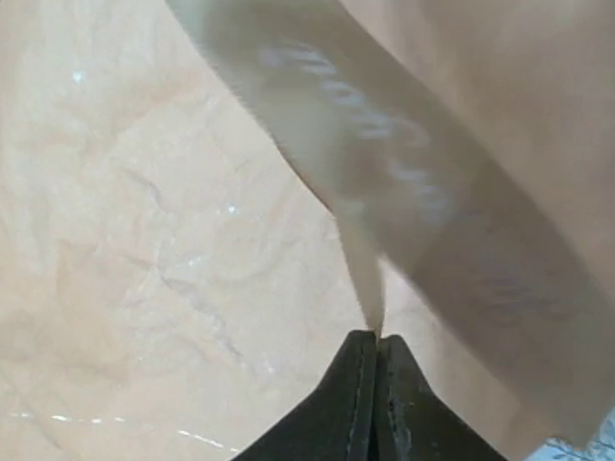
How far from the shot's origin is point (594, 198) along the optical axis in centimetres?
16.7

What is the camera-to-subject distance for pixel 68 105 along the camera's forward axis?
20.3 cm

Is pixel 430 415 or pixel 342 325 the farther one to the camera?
pixel 342 325

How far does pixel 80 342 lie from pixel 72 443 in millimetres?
36

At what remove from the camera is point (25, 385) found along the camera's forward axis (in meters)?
0.240

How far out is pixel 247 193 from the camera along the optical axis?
0.634 ft

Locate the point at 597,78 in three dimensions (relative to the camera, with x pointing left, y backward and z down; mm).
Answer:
(-70, -167, -36)

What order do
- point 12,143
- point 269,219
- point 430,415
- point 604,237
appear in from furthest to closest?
point 12,143, point 269,219, point 604,237, point 430,415

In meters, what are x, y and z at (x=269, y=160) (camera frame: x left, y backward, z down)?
(0.009, -0.190, -0.018)

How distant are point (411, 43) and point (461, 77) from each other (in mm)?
15

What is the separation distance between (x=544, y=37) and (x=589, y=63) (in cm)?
1.3

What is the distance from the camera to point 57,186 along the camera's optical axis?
0.698 feet

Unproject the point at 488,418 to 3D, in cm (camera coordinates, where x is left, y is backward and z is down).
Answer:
(-4.6, -17.8, 4.8)

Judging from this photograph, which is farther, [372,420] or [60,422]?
[60,422]

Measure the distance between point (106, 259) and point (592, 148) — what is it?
137 mm

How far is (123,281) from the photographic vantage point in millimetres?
213

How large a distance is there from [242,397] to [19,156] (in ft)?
0.309

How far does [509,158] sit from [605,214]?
0.088 feet

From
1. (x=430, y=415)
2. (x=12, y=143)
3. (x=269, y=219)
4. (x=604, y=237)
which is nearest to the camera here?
(x=430, y=415)

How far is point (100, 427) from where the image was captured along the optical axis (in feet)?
0.747

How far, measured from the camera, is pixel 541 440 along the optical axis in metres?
0.178

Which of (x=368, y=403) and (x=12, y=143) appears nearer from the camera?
(x=368, y=403)

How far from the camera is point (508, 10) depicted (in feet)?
0.565
